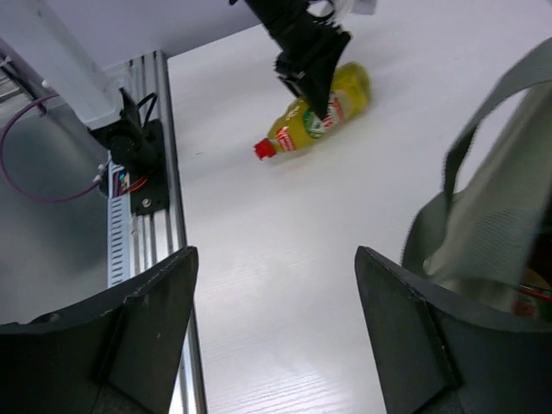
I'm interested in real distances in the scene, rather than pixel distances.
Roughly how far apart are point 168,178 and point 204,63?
0.916 ft

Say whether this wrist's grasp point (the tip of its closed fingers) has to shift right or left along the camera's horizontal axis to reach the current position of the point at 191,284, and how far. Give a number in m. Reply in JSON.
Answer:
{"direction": "left", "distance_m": 0.035}

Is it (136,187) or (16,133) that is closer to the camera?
(136,187)

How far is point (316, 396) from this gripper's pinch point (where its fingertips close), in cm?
34.3

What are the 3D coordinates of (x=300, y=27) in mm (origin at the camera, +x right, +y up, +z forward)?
(27, 234, 428)

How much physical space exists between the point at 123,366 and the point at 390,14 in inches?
29.33

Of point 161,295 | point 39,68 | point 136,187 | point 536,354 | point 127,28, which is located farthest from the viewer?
point 127,28

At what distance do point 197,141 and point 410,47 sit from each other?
422 mm

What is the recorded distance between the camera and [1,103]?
765 millimetres

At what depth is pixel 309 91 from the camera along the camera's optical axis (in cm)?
47.4

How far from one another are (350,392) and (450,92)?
0.48 m

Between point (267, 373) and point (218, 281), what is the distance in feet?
0.48

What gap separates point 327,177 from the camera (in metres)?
0.53

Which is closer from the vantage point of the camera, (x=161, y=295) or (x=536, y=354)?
(x=536, y=354)

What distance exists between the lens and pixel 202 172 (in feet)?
1.95

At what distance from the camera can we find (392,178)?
50.9cm

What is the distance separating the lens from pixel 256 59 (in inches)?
26.59

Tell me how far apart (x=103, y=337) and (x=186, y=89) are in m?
0.69

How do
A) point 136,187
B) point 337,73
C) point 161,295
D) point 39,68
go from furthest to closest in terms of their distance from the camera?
point 136,187 > point 337,73 > point 39,68 > point 161,295

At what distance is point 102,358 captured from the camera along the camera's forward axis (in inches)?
2.82

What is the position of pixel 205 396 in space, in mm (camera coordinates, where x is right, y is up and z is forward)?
(-98, -246, 444)

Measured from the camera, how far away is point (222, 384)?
0.45 m

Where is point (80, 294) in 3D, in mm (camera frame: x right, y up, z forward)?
(-326, -138, 549)

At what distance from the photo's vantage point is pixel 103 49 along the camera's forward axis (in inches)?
28.70

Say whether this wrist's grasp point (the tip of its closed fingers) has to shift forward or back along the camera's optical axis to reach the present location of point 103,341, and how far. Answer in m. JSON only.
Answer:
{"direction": "back", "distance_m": 0.077}

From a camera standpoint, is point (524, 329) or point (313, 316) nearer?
point (524, 329)

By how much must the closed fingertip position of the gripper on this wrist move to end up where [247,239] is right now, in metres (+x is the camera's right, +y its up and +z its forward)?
(-0.048, -0.025, 0.373)
